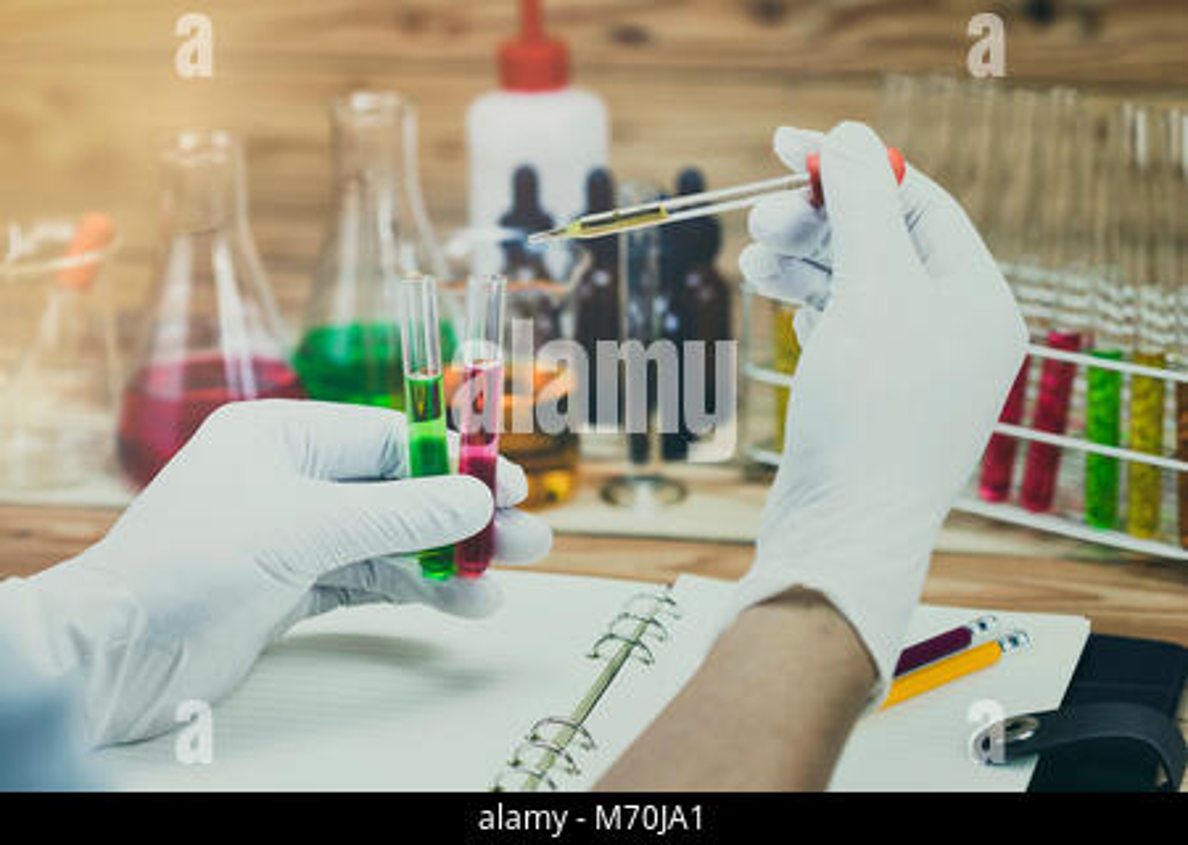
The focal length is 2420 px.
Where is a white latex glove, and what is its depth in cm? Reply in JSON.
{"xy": [875, 378], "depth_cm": 74.7}
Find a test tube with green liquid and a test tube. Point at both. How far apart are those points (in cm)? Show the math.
Test tube with green liquid: at (1107, 312), depth ≈ 91.8 cm
Test tube: at (1149, 328), depth ≈ 90.4 cm
Offset in the image plane ≈ 1.4 cm
Depth offset = 91.8 - 90.4 = 1.4 cm
Straight-line distance = sqrt(offset in the image plane^2 + depth offset^2) = sqrt(1.4^2 + 1.4^2) = 2.0 cm
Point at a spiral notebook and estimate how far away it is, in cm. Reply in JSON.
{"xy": [526, 701], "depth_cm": 78.4}
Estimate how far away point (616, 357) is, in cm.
99.2
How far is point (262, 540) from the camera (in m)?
0.77
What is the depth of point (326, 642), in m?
0.82
